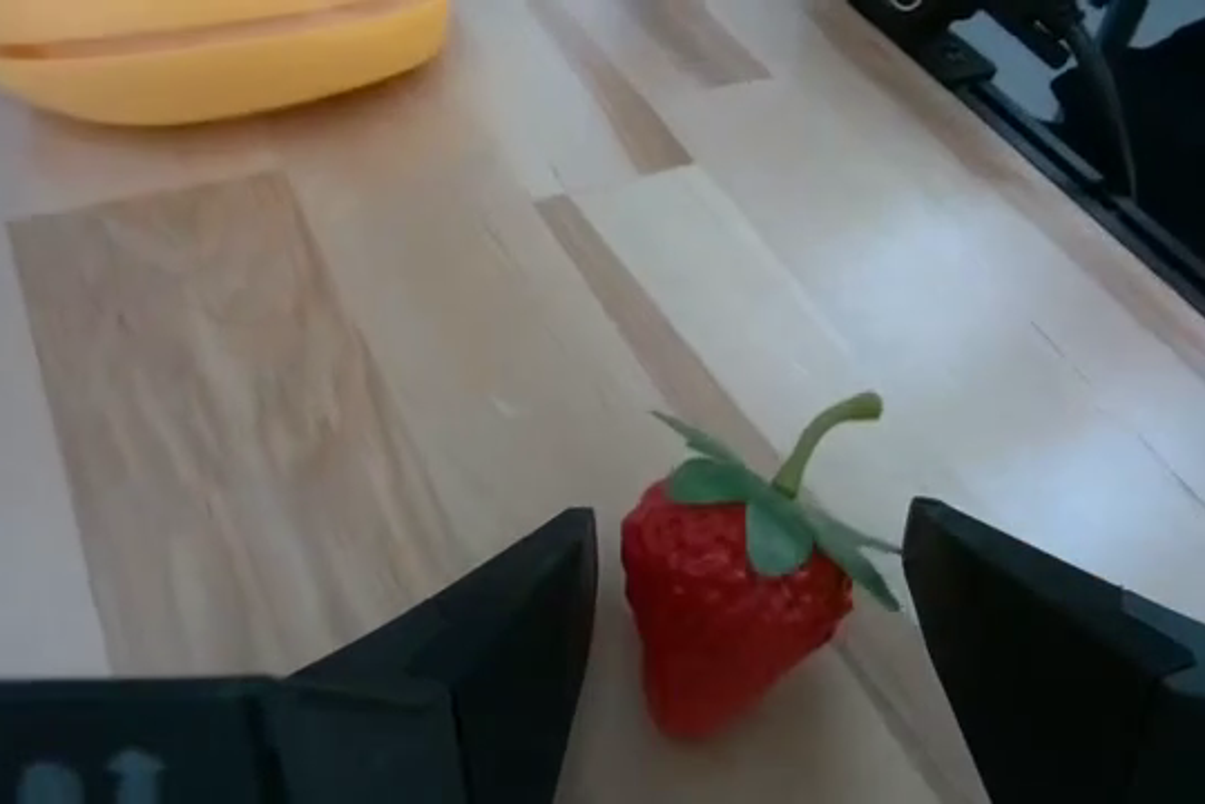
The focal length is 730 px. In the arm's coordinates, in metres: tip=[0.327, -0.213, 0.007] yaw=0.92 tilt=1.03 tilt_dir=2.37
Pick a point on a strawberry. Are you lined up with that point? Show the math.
Strawberry: pixel (728, 604)
Spot straight below the gripper: (748, 536)
Gap right in the picture ≈ -0.006 m
Gap up in the picture ≈ -0.016 m
Picture right, in the arm's axes = (cos(yaw), sin(yaw)) = (cos(0.92), sin(0.92)) = (0.606, 0.796)
Picture up, in the arm's axes = (-sin(yaw), cos(yaw)) = (-0.796, 0.606)
Move = gap right × picture right + gap up × picture up = -0.006 × (0.606, 0.796) + (-0.016) × (-0.796, 0.606) = (0.009, -0.014) m
New position = tip + move = (0.327, -0.213) + (0.009, -0.014) = (0.336, -0.227) m
Length of the move = √(0.009² + (-0.014)²) = 0.017 m
Lined up (within 0.02 m)? 0.017 < 0.02, so yes
